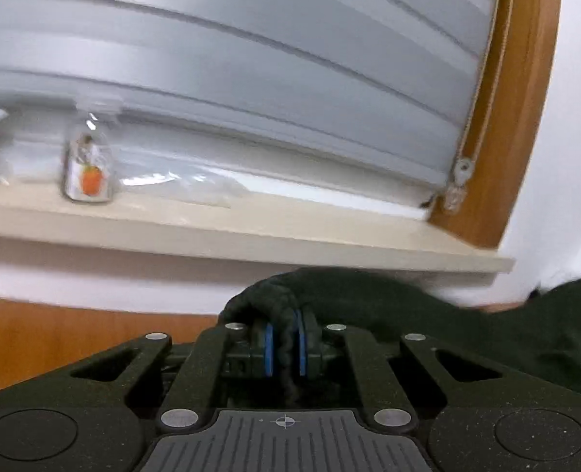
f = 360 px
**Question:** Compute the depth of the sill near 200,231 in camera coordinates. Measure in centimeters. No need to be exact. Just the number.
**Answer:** 28

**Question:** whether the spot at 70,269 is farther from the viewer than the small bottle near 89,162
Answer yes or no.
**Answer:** yes

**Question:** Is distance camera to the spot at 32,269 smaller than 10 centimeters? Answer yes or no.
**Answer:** no

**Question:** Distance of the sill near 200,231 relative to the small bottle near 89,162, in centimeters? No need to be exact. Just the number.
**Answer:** 10

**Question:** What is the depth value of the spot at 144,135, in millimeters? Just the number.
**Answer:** 328

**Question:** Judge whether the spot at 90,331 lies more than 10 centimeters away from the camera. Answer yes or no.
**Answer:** yes

